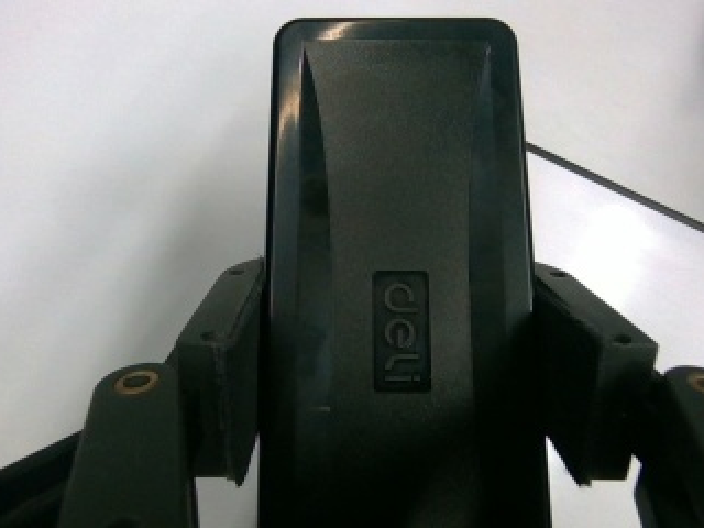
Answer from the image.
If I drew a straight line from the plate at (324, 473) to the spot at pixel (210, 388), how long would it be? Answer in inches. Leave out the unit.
Not in the image
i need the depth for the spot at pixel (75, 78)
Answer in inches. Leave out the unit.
7.4
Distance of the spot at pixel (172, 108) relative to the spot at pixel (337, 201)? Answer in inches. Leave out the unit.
5.3
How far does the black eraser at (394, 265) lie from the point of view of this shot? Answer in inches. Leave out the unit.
3.1
